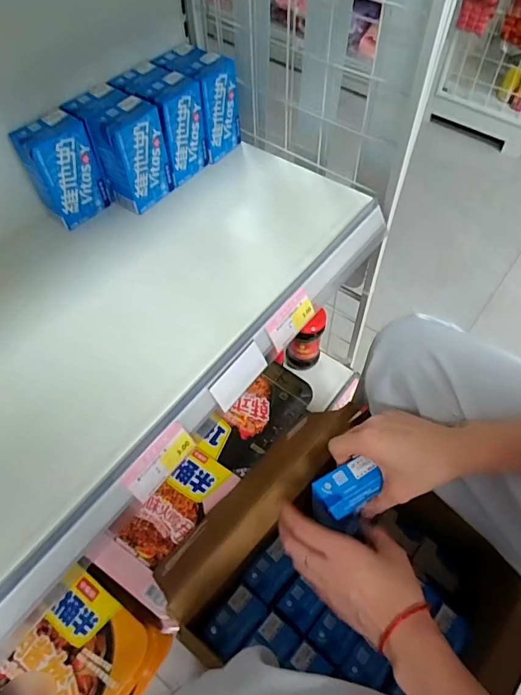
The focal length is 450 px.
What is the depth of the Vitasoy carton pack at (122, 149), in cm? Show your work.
Endpoints: (96, 88), (159, 201)
Real span ≈ 15.1 cm
Span in the image = √((159 - 96)² + (201 - 88)²) = 129 px
Distance = focal length · real span / span in the image = 450 · 15.1 / 129 = 52.7 cm
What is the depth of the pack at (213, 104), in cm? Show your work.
Endpoints: (172, 49), (229, 152)
Real span ≈ 15.4 cm
Span in the image = √((229 - 172)² + (152 - 49)²) = 118 px
Distance = focal length · real span / span in the image = 450 · 15.4 / 118 = 58.7 cm
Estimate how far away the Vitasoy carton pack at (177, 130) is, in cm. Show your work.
Endpoints: (142, 63), (204, 168)
Real span ≈ 15.0 cm
Span in the image = √((204 - 142)² + (168 - 63)²) = 122 px
Distance = focal length · real span / span in the image = 450 · 15.0 / 122 = 55.3 cm
